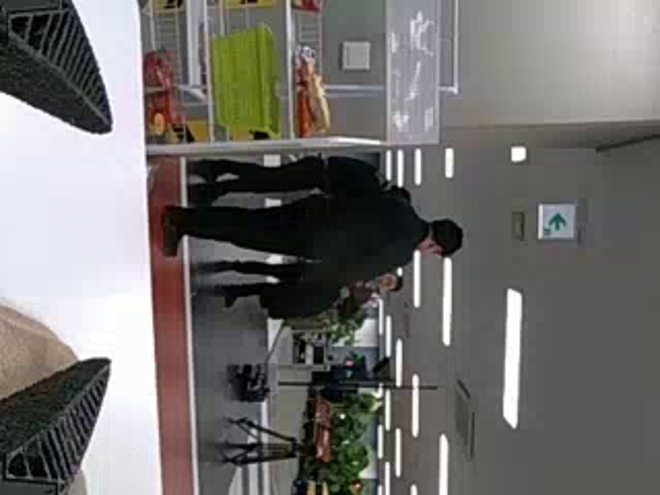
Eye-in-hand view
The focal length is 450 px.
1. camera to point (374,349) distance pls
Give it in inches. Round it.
roughly 337 inches
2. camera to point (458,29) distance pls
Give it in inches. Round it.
roughly 82 inches
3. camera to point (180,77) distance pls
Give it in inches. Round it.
roughly 72 inches
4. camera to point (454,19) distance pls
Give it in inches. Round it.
roughly 78 inches
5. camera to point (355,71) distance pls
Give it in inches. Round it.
roughly 84 inches
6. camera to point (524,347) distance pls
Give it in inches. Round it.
roughly 162 inches
